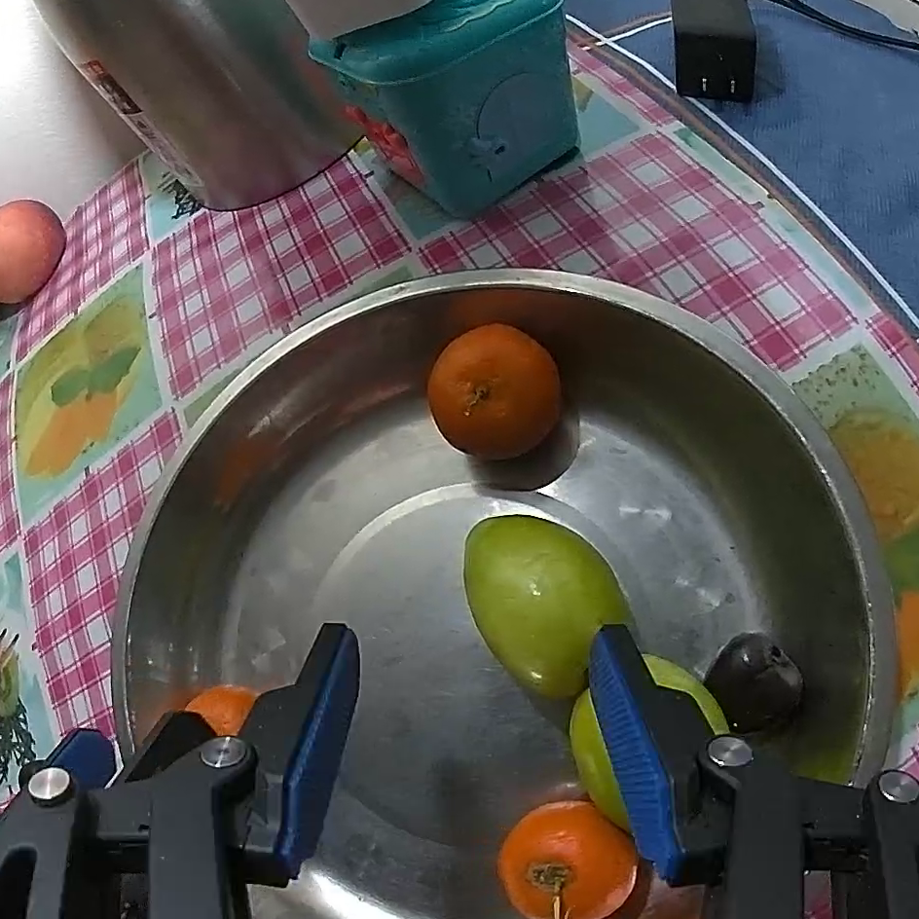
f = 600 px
To retreat from the steel bowl at (801, 422), should a gripper at the image's centre head left or right in the picture?
left
If the dark fruit at (754, 681) is to end up where the orange at (495, 392) is now, must it go left or right in the camera view?
left
